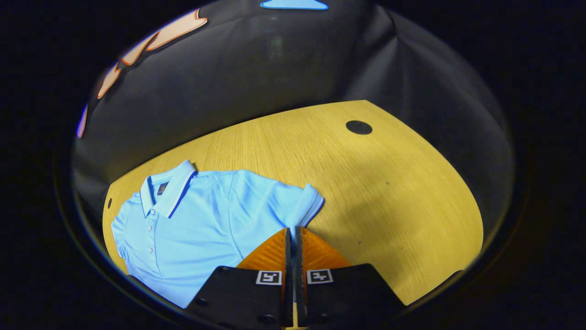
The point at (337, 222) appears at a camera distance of 15 centimetres.
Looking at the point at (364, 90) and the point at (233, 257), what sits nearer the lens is the point at (233, 257).
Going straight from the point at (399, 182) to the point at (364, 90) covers 38 centimetres.
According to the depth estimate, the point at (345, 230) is 14 centimetres from the camera.
